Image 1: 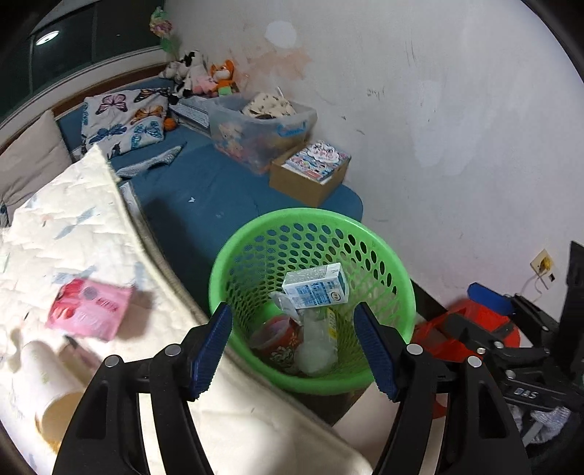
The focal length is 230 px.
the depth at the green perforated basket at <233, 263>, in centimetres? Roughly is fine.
Approx. 29 cm.
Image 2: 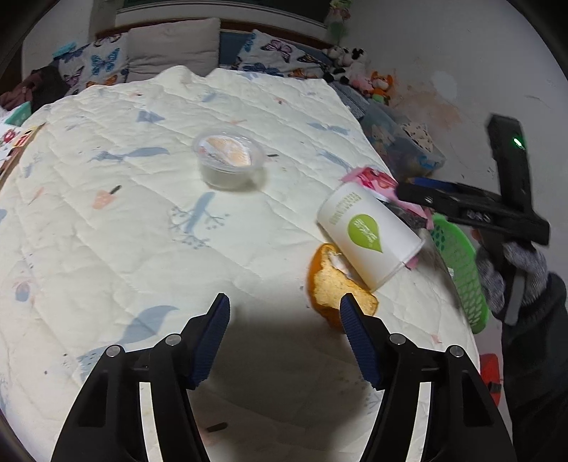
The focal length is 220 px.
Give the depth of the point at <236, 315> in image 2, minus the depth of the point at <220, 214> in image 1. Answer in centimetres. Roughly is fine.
-56 cm.
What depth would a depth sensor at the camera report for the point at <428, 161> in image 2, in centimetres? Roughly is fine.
Approx. 78 cm.
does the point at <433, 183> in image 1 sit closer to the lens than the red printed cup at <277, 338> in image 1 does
Nope.
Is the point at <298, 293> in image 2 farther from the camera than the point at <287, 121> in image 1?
Nope.
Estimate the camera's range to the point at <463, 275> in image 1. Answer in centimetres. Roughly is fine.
Approx. 72 cm.
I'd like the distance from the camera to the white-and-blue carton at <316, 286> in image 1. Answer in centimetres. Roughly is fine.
Approx. 38 cm.
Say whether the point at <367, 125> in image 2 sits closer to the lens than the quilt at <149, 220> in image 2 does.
Nope.
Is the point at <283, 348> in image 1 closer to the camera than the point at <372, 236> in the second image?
Nope.
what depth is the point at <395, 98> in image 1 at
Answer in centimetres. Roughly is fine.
Approx. 58 cm.
